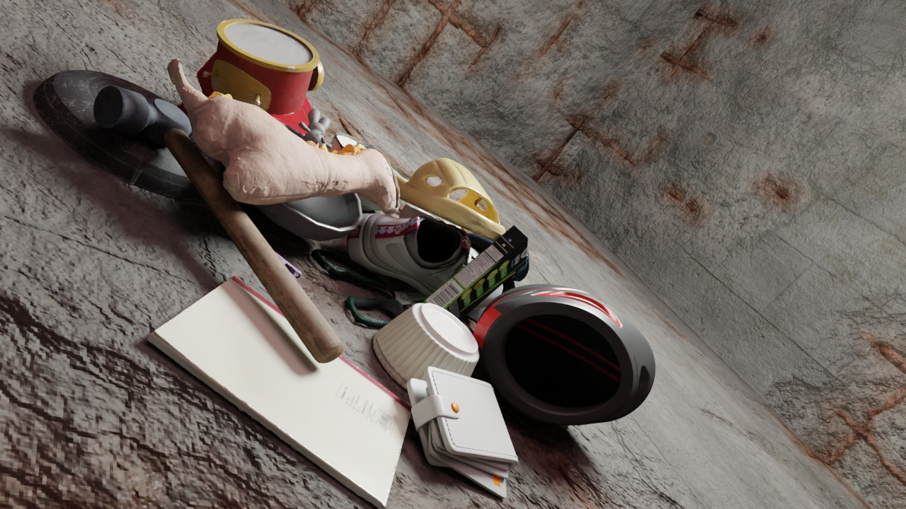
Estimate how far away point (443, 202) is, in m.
0.85
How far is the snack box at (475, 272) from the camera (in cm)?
81.6
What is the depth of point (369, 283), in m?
0.80
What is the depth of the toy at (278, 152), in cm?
69.8
